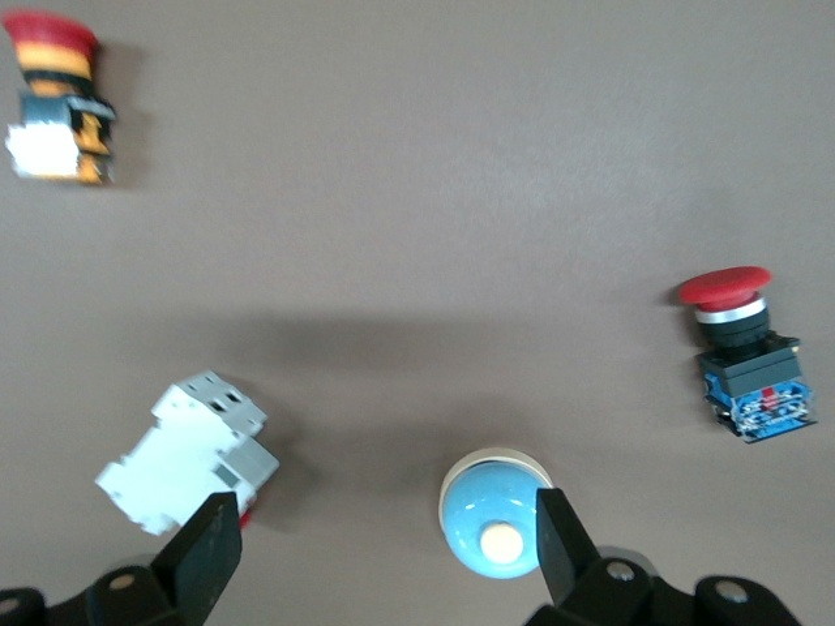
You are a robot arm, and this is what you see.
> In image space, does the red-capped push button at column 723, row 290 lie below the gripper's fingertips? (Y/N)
N
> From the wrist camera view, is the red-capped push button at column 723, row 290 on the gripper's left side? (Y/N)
N
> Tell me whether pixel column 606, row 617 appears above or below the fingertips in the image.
below
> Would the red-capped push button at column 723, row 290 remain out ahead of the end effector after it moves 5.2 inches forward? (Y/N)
N
